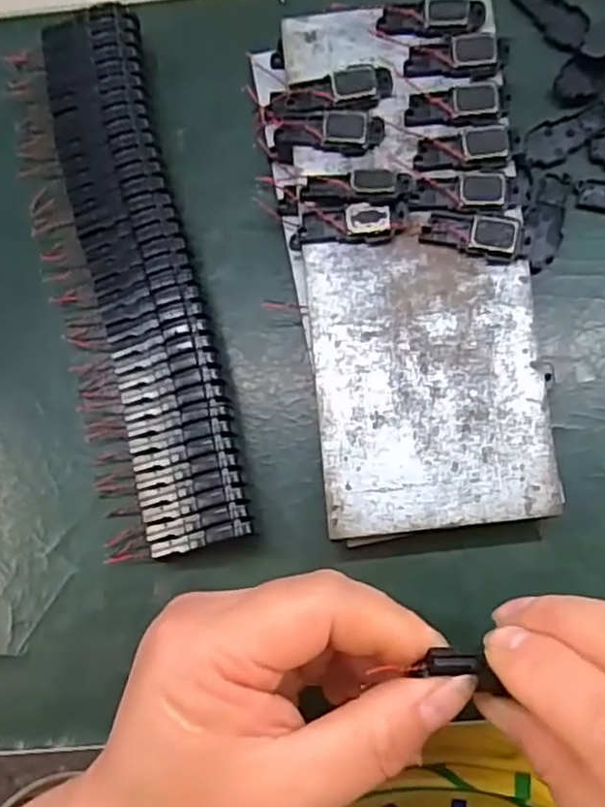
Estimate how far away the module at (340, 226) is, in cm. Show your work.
Edge pixels: (292, 225), (406, 215)
Actual size ≈ 4.1 cm
Size in the image = √((406 - 292)² + (225 - 215)²) = 114 px
Focal length ≈ 690 px
Distance = focal length × actual size / size in the image = 690 × 4.1 / 114 = 24.8 cm
